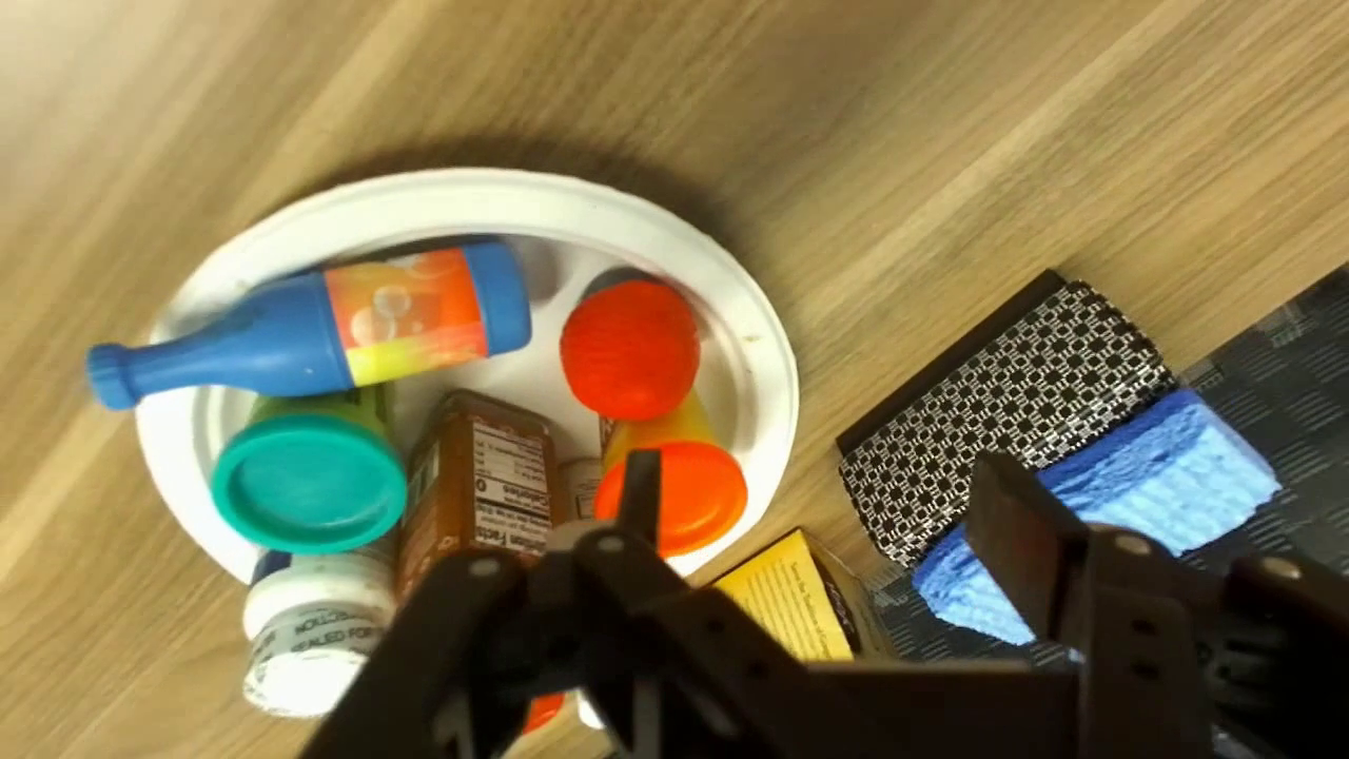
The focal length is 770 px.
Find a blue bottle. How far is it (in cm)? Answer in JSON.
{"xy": [316, 330], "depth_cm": 20.3}
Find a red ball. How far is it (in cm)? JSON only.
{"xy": [630, 350], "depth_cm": 23.1}
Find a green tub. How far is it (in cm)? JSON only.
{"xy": [310, 481], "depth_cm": 21.7}
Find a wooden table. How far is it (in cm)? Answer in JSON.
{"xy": [844, 128], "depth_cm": 23.8}
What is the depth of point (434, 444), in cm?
26.1
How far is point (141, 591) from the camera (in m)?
0.309
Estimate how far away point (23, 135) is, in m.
0.196
